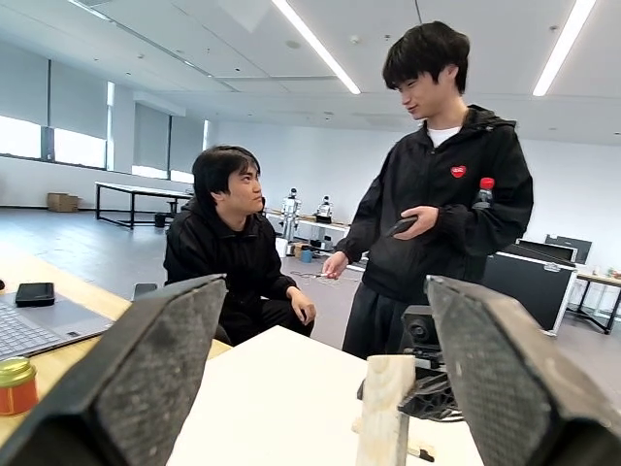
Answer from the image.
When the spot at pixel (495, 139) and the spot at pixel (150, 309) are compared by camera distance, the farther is the spot at pixel (495, 139).
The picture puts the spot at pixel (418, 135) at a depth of 93.7 centimetres.
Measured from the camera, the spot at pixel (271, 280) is 119.4 centimetres away.
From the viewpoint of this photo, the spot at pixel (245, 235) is 107.1 centimetres away.
